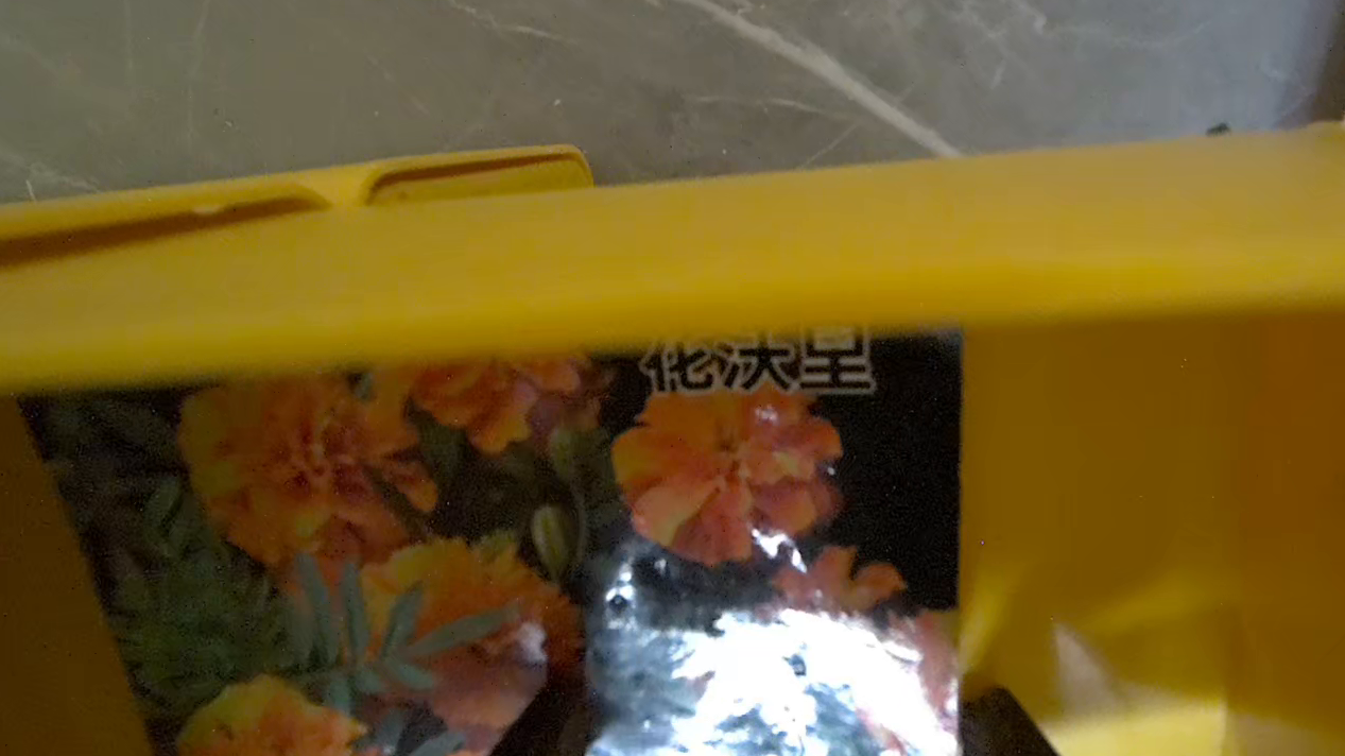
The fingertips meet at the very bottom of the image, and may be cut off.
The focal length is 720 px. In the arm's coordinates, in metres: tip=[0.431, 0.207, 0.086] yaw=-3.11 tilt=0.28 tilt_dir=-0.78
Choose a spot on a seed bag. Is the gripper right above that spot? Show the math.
Seed bag: at (492, 518)
Where the gripper would land: (765, 698)
Gap right in the picture ≈ -0.038 m
Gap up in the picture ≈ 0.022 m
Picture right, in the arm's axes = (cos(yaw), sin(yaw)) = (cos(-3.11), sin(-3.11)) = (-1.000, -0.032)
Picture up, in the arm's axes = (-sin(yaw), cos(yaw)) = (0.032, -1.000)
Move = gap right × picture right + gap up × picture up = -0.038 × (-1.000, -0.032) + 0.022 × (0.032, -1.000) = (0.039, -0.021) m
Goal = tip + move = (0.431, 0.207) + (0.039, -0.021) = (0.470, 0.186) m
Length of the move = √(0.039² + (-0.021)²) = 0.044 m
Lined up (within 0.02 m)? 0.044 ≥ 0.02, so no
